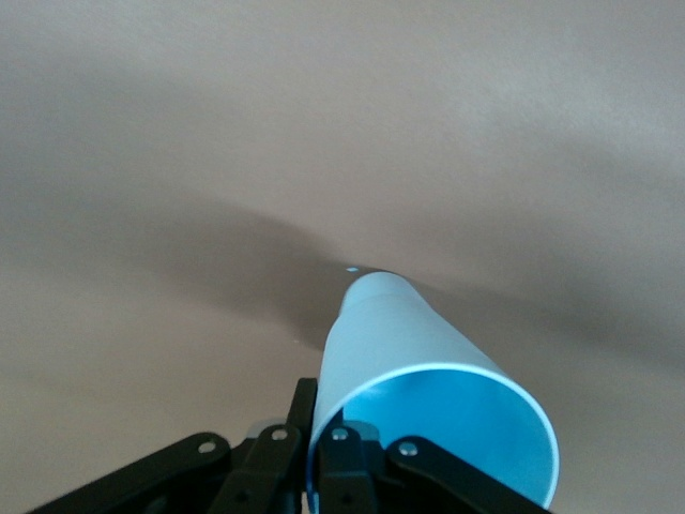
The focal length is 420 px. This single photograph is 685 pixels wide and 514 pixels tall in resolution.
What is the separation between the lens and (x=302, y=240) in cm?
30.4

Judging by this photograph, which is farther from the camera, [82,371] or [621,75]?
[82,371]

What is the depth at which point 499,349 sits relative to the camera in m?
0.339

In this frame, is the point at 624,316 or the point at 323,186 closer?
the point at 323,186

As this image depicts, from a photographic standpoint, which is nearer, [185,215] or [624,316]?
[185,215]

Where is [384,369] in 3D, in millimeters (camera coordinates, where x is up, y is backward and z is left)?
(-32, -121, -11)

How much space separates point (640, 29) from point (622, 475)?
380 millimetres

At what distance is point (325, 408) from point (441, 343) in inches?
1.73

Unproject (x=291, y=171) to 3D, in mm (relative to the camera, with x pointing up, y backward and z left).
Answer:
(62, -287, 37)

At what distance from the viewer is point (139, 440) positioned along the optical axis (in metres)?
0.363

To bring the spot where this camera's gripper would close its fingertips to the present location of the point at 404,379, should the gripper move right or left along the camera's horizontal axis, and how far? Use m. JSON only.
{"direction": "right", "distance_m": 0.041}

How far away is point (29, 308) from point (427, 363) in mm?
334

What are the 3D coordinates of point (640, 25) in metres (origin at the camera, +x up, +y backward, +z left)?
(0.149, -0.260, -0.186)

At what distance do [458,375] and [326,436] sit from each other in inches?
3.71

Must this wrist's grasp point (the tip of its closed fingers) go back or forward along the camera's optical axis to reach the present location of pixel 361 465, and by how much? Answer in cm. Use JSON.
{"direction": "back", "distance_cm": 6.4}

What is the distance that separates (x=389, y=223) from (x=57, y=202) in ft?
0.775

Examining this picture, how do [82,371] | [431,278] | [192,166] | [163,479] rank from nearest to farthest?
[163,479] < [192,166] < [431,278] < [82,371]

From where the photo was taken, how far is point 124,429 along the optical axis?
14.13 inches

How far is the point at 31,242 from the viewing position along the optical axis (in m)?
0.300

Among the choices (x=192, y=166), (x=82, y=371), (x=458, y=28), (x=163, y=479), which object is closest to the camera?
(x=163, y=479)

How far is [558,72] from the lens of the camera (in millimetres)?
268

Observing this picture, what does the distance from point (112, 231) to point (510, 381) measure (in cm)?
28.7

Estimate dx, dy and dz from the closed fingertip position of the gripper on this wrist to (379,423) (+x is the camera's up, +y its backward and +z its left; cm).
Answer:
(-1.3, -2.9, -2.6)

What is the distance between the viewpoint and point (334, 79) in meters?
0.268

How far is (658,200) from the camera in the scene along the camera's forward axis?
29.9 centimetres

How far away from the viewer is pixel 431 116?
0.276 meters

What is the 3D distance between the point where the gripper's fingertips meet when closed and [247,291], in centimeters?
17.0
